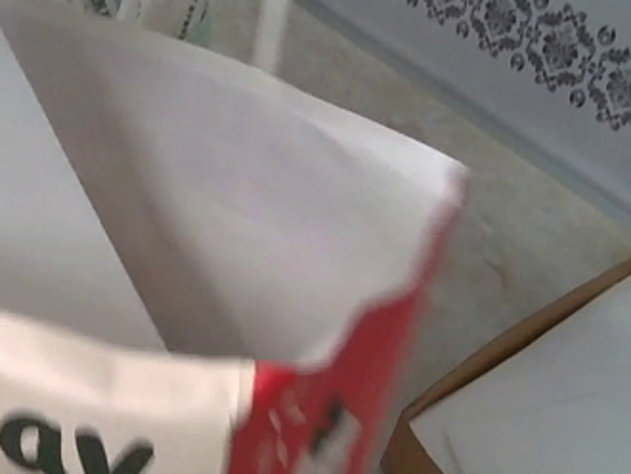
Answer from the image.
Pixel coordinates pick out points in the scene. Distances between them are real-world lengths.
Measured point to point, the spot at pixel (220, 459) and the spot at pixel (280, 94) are 116 mm apart.
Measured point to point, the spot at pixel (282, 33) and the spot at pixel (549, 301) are 355 mm apart.
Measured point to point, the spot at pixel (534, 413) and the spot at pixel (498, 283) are 138 mm apart.
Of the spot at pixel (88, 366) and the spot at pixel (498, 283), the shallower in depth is the spot at pixel (88, 366).
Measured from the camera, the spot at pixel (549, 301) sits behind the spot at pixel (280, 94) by 322 mm.
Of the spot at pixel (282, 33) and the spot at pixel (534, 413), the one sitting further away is the spot at pixel (282, 33).
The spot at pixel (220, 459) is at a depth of 112 mm.
